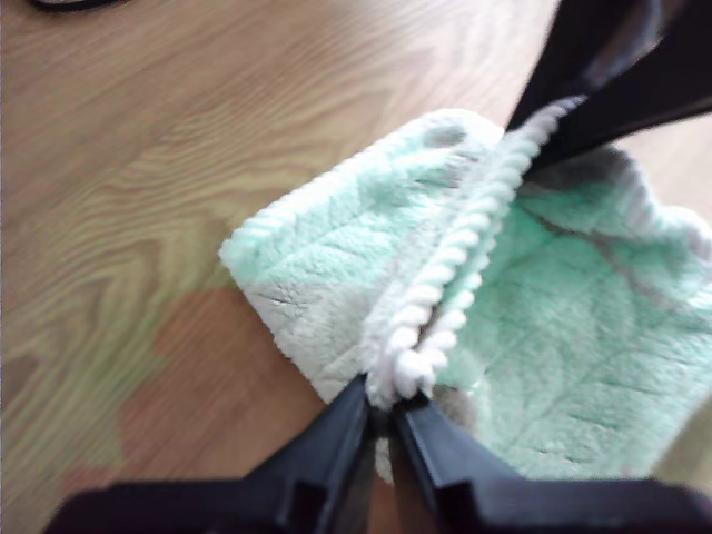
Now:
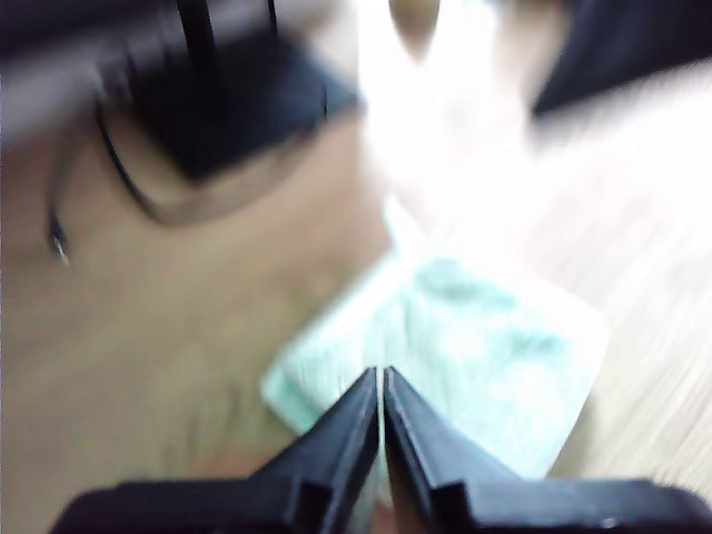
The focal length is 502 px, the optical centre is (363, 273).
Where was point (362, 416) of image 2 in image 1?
on the gripper
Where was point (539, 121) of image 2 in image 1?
out of view
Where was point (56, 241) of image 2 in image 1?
out of view
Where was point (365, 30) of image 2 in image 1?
out of view
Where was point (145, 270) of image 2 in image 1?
[30, 83]
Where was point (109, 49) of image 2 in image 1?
out of view
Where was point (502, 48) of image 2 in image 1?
out of view
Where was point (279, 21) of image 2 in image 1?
out of view
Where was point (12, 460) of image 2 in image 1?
out of view
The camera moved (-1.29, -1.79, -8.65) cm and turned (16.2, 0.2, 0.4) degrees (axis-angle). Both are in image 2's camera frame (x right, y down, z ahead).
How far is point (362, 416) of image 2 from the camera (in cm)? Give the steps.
Same point in image 1: it moves with the camera, so can't triangulate
Depth ≈ 10.2 cm
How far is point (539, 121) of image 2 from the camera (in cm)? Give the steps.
Same point in image 1: out of view, so can't triangulate
Depth ≈ 18.7 cm
